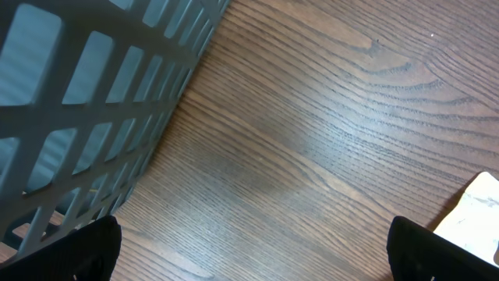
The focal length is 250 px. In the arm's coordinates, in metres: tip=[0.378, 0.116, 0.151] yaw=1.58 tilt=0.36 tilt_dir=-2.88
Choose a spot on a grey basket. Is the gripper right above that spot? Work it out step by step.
Grey basket: pixel (117, 41)
Spot straight below the gripper: (264, 158)
Error right in the image: about -0.049 m
Error up in the image: about 0.069 m
Image right, in the arm's axes = (cos(yaw), sin(yaw)) = (cos(1.58), sin(1.58)) = (-0.009, 1.000)
Image up, in the arm's axes = (-sin(yaw), cos(yaw)) = (-1.000, -0.009)
Move = error right * image right + error up * image up = -0.049 * (-0.009, 1.000) + 0.069 * (-1.000, -0.009) = (-0.069, -0.050) m
New position = tip + move = (0.378, 0.116) + (-0.069, -0.050) = (0.309, 0.066) m
Distance to move = sqrt((-0.069)^2 + (-0.050)^2) = 0.085 m
Lined up (within 0.02 m)? 0.085 >= 0.02, so no
